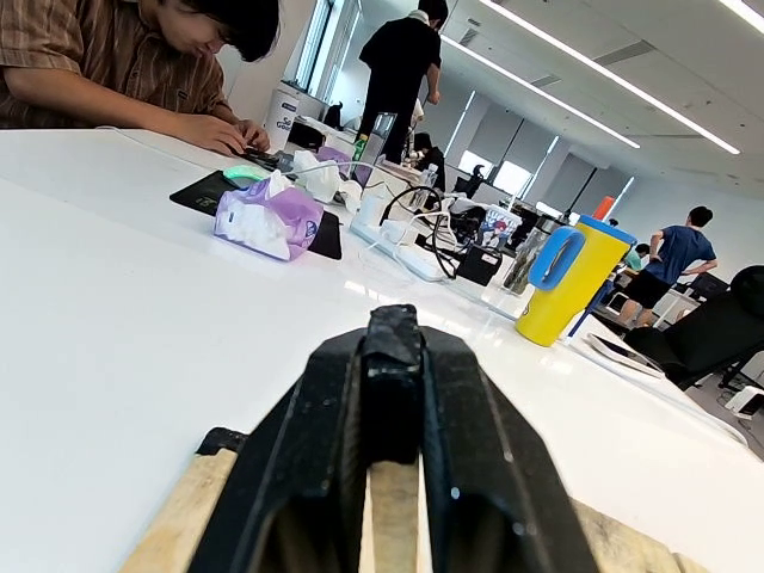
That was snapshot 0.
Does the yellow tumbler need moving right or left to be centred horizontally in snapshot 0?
left
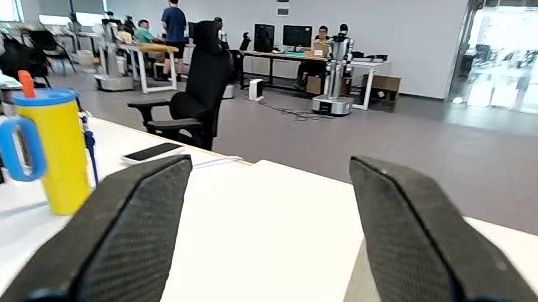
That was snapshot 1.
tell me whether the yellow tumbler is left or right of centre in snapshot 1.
left
